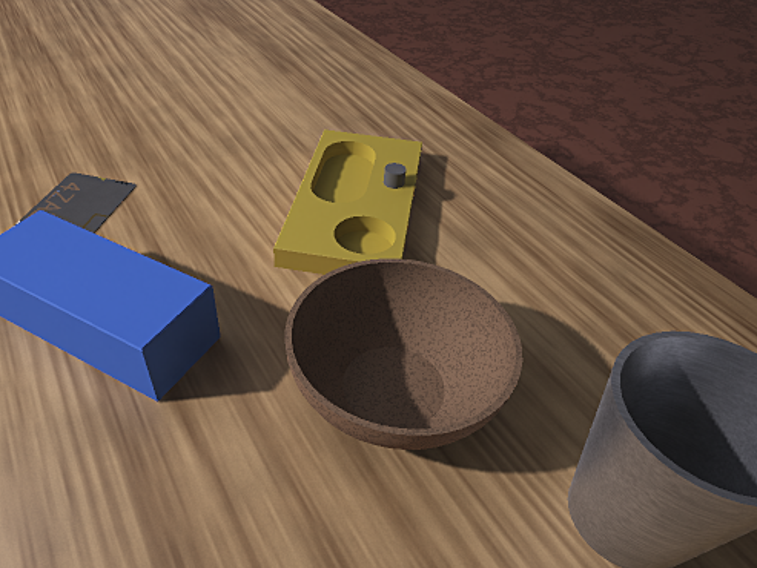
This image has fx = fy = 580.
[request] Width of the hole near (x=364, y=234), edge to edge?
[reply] Roughly 40 millimetres.
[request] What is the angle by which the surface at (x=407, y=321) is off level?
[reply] Roughly 43°.
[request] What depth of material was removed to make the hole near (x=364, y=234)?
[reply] Roughly 12 millimetres.
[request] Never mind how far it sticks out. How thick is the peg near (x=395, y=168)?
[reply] Roughly 15 millimetres.
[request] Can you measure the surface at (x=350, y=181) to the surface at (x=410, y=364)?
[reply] Roughly 177 millimetres.
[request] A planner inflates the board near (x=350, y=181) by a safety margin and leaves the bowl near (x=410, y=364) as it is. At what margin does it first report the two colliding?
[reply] Roughly 29 millimetres.
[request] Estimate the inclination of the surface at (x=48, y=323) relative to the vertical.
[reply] Roughly 0°.
